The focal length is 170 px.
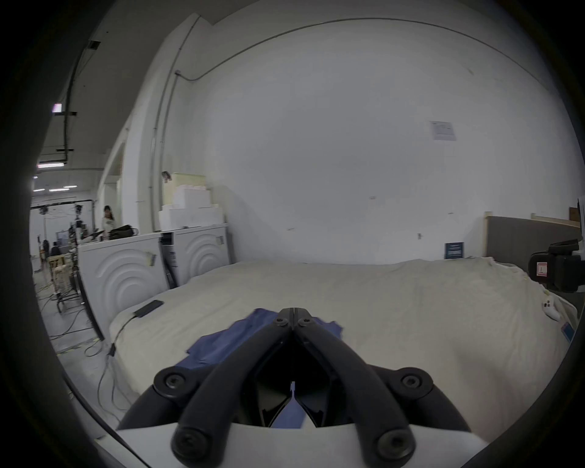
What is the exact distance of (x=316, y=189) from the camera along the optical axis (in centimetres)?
126.6

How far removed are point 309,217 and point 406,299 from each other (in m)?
0.911

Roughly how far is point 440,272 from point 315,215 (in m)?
0.938

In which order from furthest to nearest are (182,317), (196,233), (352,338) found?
1. (196,233)
2. (182,317)
3. (352,338)

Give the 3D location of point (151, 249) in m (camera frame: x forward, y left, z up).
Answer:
(0.814, 0.856, -0.093)

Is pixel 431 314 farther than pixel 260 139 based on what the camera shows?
No

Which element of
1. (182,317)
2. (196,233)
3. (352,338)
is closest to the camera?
(352,338)

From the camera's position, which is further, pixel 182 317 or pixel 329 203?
pixel 329 203

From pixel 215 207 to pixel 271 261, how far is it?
702mm

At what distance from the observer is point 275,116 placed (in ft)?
4.271

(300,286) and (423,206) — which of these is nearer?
(300,286)

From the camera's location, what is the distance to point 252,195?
1485mm

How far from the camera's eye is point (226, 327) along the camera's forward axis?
1.688ft

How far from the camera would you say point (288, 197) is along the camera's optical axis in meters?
1.359

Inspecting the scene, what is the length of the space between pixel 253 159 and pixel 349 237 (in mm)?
1050

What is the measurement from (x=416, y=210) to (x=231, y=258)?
5.517ft

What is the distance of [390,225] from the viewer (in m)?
1.095

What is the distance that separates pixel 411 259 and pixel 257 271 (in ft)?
3.585

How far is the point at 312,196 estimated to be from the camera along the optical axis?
1.283 metres

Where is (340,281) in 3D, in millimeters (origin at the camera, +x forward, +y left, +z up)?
(854, -244, -246)

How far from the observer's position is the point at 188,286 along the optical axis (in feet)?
2.870

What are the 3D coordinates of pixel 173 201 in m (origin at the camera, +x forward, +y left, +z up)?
(1.156, 0.960, 0.268)

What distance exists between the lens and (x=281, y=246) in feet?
4.711
